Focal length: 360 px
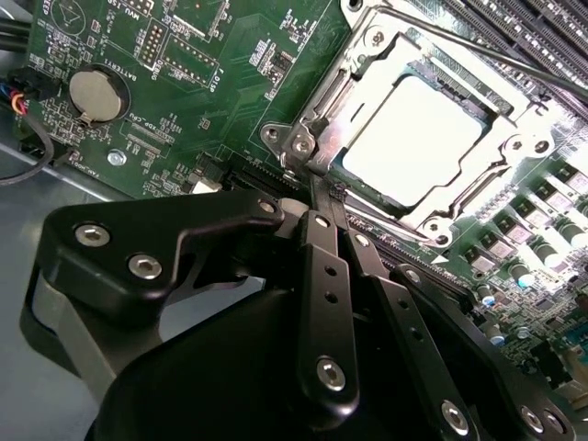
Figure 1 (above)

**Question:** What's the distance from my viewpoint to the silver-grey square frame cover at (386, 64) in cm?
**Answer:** 12.6

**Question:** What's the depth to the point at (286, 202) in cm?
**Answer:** 12.9

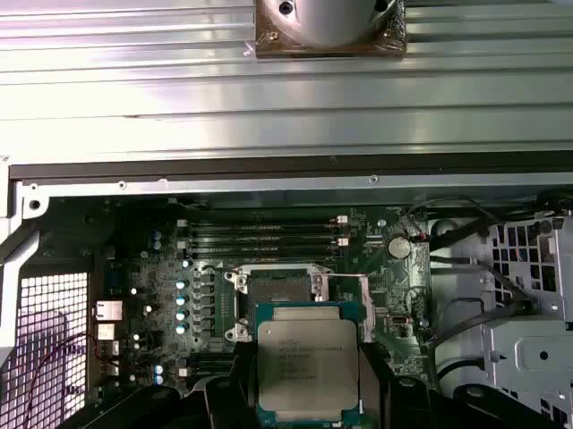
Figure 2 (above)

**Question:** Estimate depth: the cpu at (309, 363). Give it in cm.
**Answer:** 15.1

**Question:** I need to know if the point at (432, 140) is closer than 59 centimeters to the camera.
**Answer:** Yes

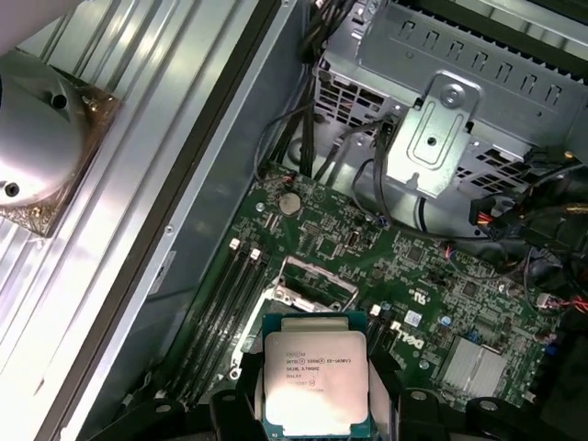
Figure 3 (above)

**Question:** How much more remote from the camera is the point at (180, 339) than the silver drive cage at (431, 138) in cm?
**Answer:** 7.3

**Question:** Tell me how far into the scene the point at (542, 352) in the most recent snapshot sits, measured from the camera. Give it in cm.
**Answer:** 32.1

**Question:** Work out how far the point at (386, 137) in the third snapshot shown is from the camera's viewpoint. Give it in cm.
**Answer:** 27.2

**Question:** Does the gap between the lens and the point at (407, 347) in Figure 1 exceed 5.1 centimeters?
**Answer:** Yes

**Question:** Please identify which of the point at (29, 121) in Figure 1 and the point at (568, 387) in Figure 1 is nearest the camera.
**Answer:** point at (29, 121) in Figure 1

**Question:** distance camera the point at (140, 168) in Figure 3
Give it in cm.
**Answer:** 36.9

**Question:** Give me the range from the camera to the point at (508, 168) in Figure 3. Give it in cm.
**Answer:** 27.9

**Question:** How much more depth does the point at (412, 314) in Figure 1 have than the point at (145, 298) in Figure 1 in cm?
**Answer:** 2.5

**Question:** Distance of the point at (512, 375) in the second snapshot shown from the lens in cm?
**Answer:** 24.5

